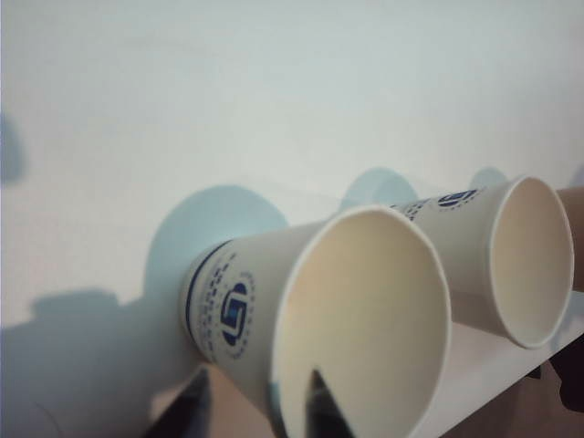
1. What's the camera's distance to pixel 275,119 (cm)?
20.1 centimeters
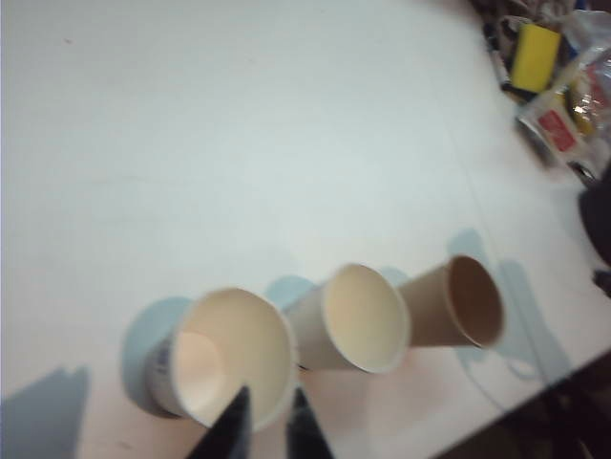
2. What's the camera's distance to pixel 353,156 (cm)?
47.6 centimeters
